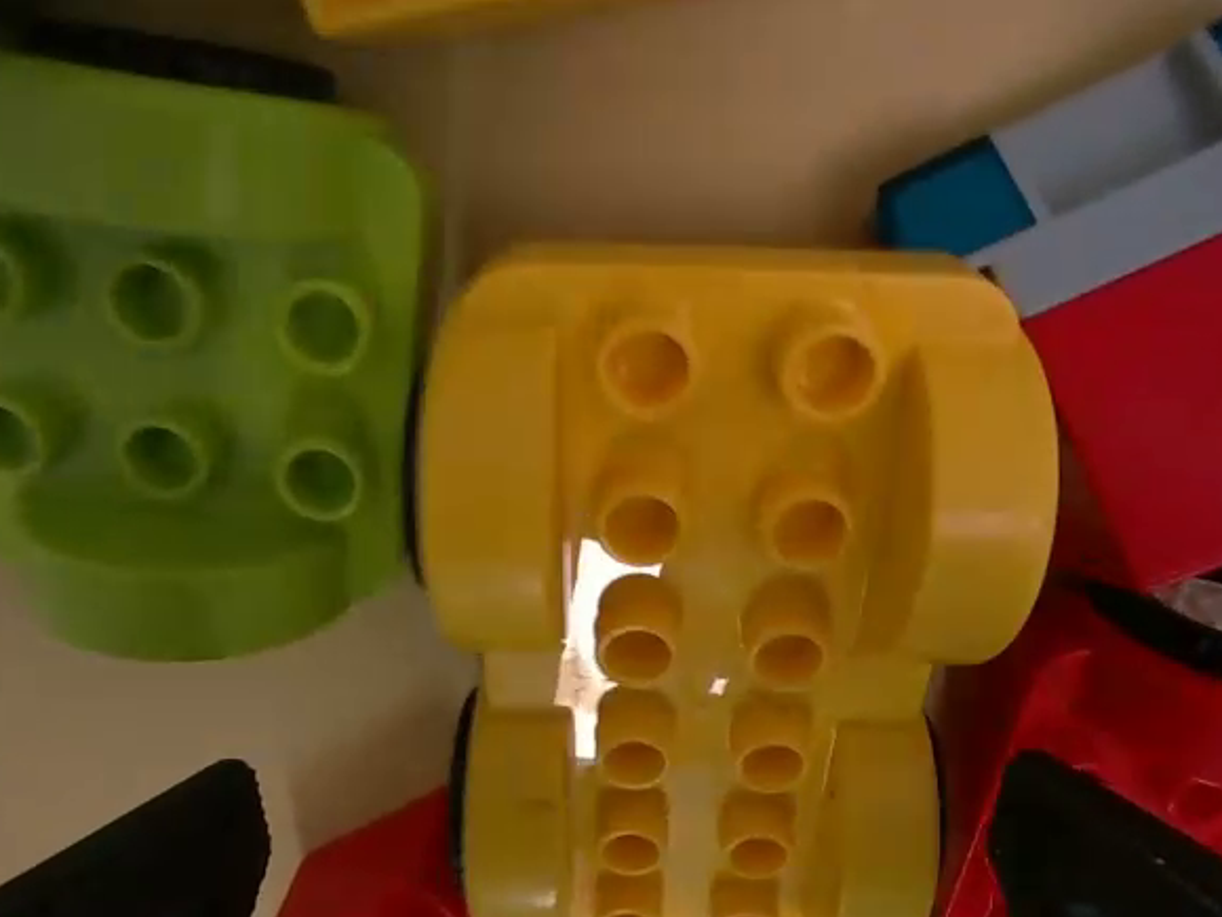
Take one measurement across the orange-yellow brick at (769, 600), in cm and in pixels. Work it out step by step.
True size ≈ 5.6 cm
Opposite edges: (431, 592), (1030, 607)
Apparent size = √((1030 − 431)² + (607 − 592)²) = 599 px
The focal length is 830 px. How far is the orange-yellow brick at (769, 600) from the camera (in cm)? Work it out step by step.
Distance from the camera = focal length × true size / apparent size = 830 × 5.6 / 599 = 7.8 cm
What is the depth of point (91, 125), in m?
0.070
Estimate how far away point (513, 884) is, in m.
0.098
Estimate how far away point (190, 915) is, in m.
0.081
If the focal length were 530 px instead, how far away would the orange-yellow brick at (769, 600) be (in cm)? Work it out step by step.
Distance from the camera = focal length × true size / apparent size = 530 × 5.6 / 599 = 5.0 cm
